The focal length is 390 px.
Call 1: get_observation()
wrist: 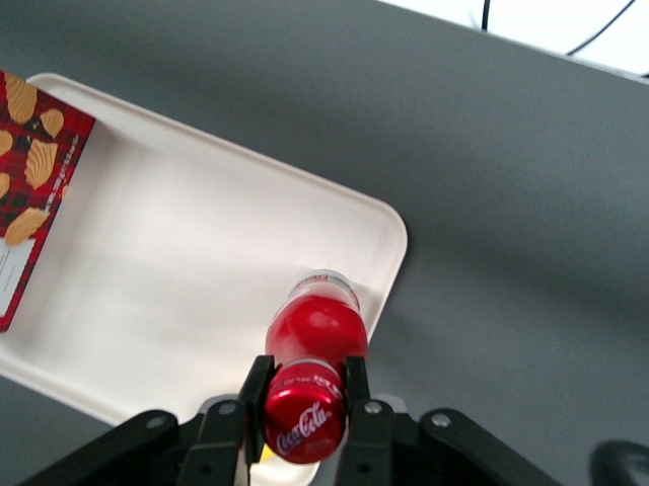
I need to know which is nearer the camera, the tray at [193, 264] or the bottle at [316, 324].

bottle

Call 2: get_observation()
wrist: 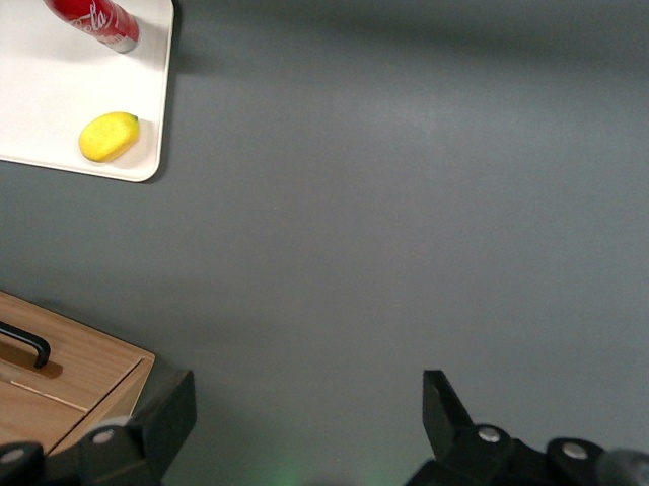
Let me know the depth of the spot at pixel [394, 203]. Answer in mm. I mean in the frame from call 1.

344

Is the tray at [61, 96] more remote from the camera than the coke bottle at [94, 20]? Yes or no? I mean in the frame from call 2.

yes

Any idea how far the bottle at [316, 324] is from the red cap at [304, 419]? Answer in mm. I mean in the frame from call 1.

55

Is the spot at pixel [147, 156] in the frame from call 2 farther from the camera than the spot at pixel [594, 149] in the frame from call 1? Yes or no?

yes

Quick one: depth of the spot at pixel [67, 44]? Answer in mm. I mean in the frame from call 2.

532

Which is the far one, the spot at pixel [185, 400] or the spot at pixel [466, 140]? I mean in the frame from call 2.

spot at pixel [466, 140]

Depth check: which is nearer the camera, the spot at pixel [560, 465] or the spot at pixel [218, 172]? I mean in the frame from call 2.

spot at pixel [560, 465]

